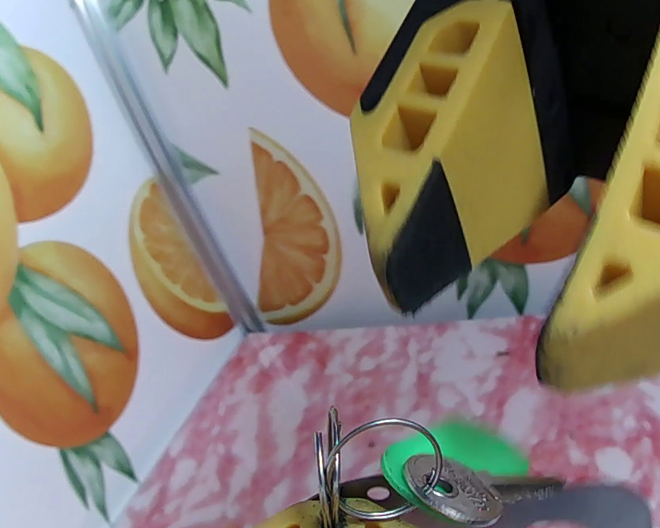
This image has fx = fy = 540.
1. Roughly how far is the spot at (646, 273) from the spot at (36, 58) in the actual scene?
768 millimetres
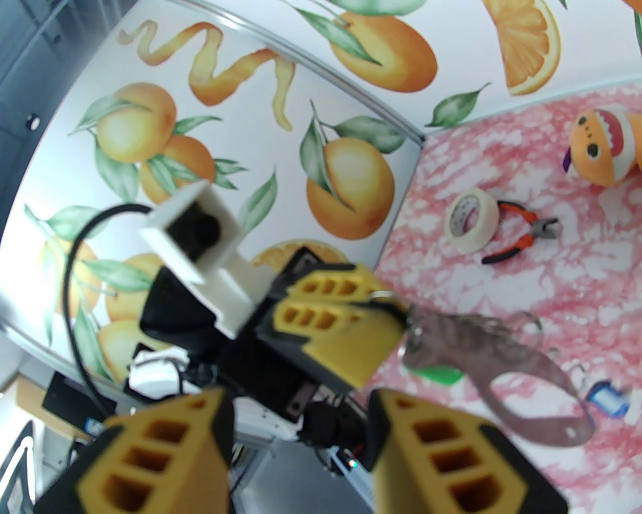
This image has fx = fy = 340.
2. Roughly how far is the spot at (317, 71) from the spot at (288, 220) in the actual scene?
417 millimetres
